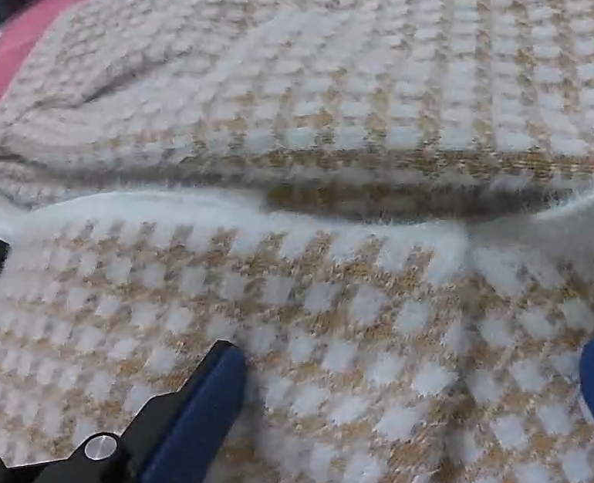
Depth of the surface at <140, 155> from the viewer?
About 14.5 cm.
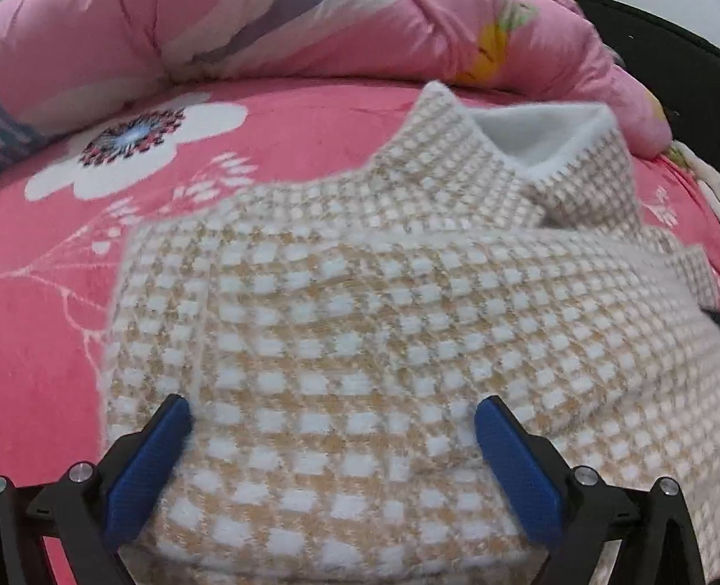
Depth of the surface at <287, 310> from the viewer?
About 13.5 cm.
